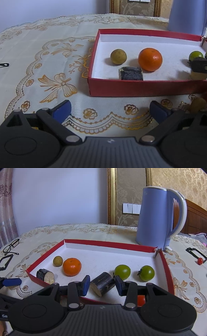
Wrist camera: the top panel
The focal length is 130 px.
**Question:** What is the distance between the camera and the yellowish fruit at (198,76) (metres)? Leave out the unit.
**Answer:** 0.174

**Question:** Please tell me the depth of point (111,15) as seen from the camera. Use metres. Leave out the unit.
**Answer:** 0.532

**Question:** What depth would a depth sensor at the camera report for point (82,34) (metres)? Leave out the unit.
**Answer:** 0.347

**Question:** Which object has the greater depth, point (47,165) or point (135,10)?
**Answer:** point (135,10)

**Question:** Camera distance of point (140,81) (metres)? Leave out the unit.
**Answer:** 0.148

**Question:** Camera-to-point (27,135) range (metres)? Leave out the unit.
**Answer:** 0.060

